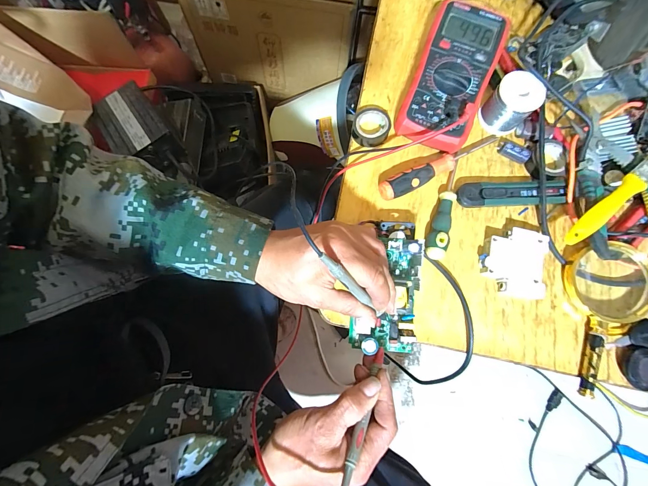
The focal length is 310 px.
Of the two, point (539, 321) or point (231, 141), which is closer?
point (539, 321)

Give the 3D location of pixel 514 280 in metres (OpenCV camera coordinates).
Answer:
(0.216, 0.043, 0.345)

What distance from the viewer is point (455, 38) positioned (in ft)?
1.233

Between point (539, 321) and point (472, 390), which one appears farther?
point (472, 390)

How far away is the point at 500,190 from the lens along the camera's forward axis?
365 mm

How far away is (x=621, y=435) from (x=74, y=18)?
1.597m

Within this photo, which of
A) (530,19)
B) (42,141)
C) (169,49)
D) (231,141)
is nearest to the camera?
(42,141)

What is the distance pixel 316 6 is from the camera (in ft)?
2.041

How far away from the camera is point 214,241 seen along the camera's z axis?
0.904 ft

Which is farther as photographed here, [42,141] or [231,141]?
[231,141]

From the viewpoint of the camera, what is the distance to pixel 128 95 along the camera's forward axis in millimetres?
615

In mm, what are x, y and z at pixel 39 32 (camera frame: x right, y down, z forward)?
(-580, -429, 622)

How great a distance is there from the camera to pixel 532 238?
0.350m

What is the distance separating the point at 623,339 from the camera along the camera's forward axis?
1.088 feet

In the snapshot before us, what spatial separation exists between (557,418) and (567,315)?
2.266 feet

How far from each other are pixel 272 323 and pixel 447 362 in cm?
57.1

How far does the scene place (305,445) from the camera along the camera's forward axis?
0.873ft

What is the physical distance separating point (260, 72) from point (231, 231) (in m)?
0.700

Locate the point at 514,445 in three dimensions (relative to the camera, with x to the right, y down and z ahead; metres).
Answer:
(0.506, 0.539, 0.811)

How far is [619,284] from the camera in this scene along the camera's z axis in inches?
13.81

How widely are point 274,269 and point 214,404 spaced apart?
0.578ft

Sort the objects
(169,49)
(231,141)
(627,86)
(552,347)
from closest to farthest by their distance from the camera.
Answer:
(552,347), (627,86), (231,141), (169,49)

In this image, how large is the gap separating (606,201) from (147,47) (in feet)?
3.342
